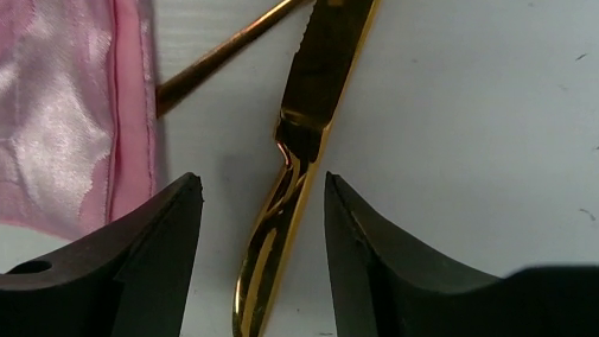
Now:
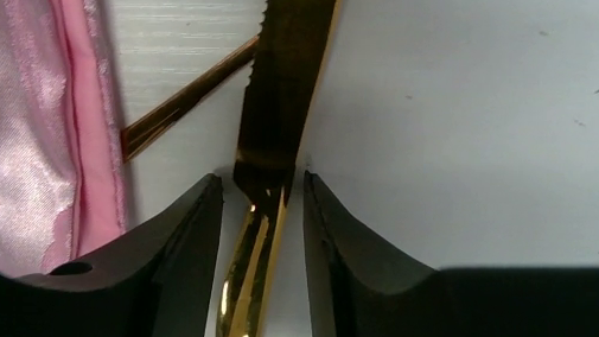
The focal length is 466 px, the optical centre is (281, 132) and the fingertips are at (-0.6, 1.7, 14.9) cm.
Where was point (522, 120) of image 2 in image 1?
[514, 85]
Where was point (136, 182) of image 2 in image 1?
[167, 137]
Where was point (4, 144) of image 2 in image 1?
[48, 97]
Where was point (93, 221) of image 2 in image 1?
[126, 172]
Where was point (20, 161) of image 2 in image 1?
[62, 114]
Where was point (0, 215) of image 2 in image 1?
[41, 165]
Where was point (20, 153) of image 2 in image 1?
[63, 106]
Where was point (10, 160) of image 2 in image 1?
[53, 113]
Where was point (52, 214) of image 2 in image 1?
[91, 163]
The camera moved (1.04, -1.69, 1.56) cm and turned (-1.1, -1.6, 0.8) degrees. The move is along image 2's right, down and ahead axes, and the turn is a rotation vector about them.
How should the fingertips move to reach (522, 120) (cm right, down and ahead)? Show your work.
In image 1: (514, 85)
Lens distortion: small
Without the rotation = (514, 85) rotated by (1.1, 1.6, -0.8) degrees = (530, 72)
Parallax in y = 72 - 120 = -48 px
Pixels from centre = 72 - 132 = -60 px
Depth = (focal length * move down - pixels from centre * move ahead) / parallax = (466 * (-1.69) - (-60) * 1.56) / (-48) = (-787.54 - (-93.6)) / (-48) = -693.94 / (-48) = 14.5 cm
Right of the camera = (x - centre x) * depth / focal length = (522 - 281) * 14.5 / 466 = 7.5 cm
Down from the camera = (y - centre y) * depth / focal length = (120 - 132) * 14.5 / 466 = -0.4 cm
From the fingertips = (right, down, depth) - fingertips = (7.5, -0.4, 14.5) - (-0.6, 1.7, 14.9) = (8.1, -2.1, -0.4) cm
Between the fingers? no
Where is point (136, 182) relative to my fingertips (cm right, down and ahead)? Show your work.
In image 1: (167, 137)
Lens distortion: small
Without the rotation = (167, 137) rotated by (1.1, 1.6, -0.8) degrees = (181, 130)
Parallax in y = 130 - 182 = -52 px
Pixels from centre = 130 - 132 = -2 px
Depth = (focal length * move down - pixels from centre * move ahead) / parallax = (466 * (-1.69) - (-2) * 1.56) / (-52) = (-787.54 - (-3.12)) / (-52) = -784.42 / (-52) = 15.1 cm
Right of the camera = (x - centre x) * depth / focal length = (136 - 281) * 15.1 / 466 = -4.7 cm
Down from the camera = (y - centre y) * depth / focal length = (182 - 132) * 15.1 / 466 = 1.6 cm
From the fingertips = (right, down, depth) - fingertips = (-4.7, 1.6, 15.1) - (-0.6, 1.7, 14.9) = (-4.1, -0.1, 0.2) cm
Between the fingers? maybe
